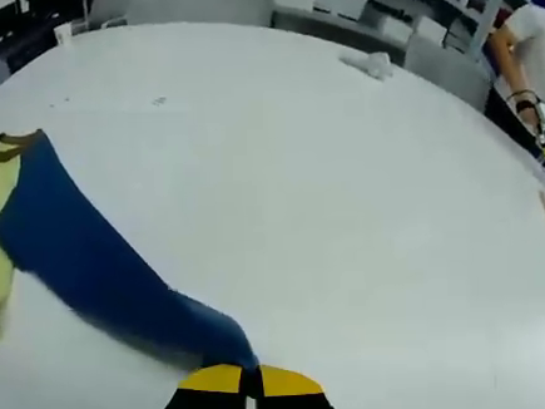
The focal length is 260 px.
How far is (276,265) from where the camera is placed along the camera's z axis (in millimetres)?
217

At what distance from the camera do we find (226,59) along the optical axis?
48.4 cm

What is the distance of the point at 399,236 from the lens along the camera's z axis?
0.264m

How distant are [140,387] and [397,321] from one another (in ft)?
0.717

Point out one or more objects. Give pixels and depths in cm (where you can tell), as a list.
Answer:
- person [541,54]
- blue sleeve [92,269]: 17.0 cm
- white table [355,241]: 24.9 cm

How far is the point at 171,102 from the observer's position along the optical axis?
0.352 meters

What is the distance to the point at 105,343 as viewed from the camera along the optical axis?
0.487 feet

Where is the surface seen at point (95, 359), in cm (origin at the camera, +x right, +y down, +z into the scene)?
(-13.0, 11.1, 13.8)

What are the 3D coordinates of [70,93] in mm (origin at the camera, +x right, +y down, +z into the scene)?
(-365, -229, 361)

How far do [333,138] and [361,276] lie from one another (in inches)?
7.88

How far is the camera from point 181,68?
0.436m

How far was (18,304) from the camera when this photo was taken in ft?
0.464

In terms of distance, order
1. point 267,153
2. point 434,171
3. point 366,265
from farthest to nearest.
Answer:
point 434,171 → point 267,153 → point 366,265

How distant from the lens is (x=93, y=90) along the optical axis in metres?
0.366

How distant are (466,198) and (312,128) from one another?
0.273 metres

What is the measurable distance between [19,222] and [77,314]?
132mm

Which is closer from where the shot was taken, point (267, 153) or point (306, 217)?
point (306, 217)

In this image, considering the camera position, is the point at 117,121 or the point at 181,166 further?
the point at 117,121
